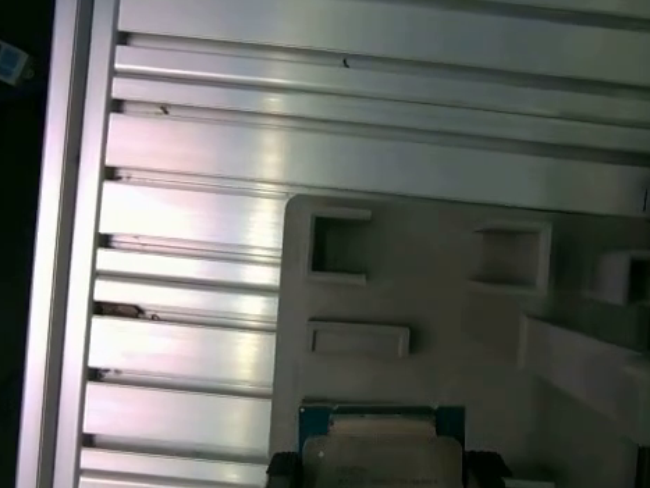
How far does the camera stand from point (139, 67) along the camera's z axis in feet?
1.081

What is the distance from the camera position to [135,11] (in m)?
0.329

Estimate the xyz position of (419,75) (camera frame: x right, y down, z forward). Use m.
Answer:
(0.056, -0.099, 0.324)

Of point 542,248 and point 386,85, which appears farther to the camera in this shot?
point 386,85

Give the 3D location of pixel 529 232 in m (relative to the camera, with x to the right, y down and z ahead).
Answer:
(0.108, -0.006, 0.286)

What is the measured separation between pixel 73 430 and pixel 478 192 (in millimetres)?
277

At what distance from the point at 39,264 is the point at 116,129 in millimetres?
91

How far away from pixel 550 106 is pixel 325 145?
0.443 feet

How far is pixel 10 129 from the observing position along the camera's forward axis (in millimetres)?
1160

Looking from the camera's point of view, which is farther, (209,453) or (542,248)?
(209,453)

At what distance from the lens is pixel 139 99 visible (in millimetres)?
330

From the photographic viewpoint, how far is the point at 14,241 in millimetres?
1161

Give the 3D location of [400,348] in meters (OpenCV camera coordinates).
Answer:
(0.042, 0.058, 0.305)

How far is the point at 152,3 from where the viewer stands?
1.079ft

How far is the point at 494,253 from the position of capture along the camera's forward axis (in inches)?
12.37

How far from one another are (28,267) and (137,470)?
3.207ft

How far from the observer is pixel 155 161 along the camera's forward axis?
1.077 ft

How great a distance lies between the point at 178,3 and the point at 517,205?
23.1 centimetres

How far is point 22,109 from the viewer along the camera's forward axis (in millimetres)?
1159

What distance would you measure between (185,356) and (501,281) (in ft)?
0.623
